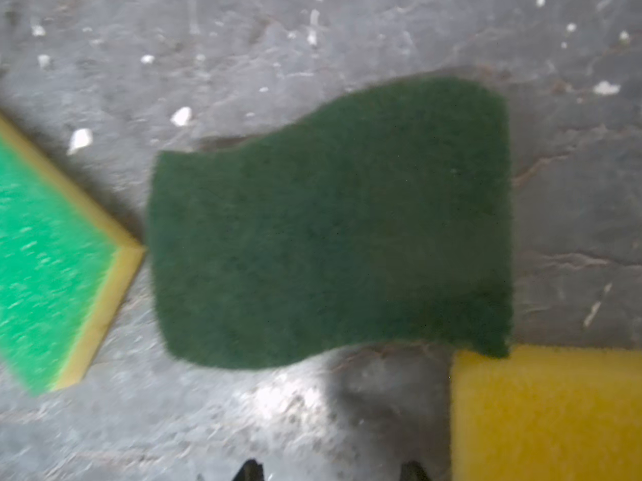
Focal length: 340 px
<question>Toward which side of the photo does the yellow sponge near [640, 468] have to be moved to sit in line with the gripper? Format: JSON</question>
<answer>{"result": "left"}</answer>
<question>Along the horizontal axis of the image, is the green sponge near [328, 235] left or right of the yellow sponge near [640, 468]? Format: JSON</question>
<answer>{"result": "left"}</answer>
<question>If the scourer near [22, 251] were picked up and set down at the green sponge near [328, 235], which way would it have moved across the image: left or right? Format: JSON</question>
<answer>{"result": "right"}</answer>
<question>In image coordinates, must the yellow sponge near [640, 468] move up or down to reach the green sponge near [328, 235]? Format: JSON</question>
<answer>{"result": "up"}</answer>
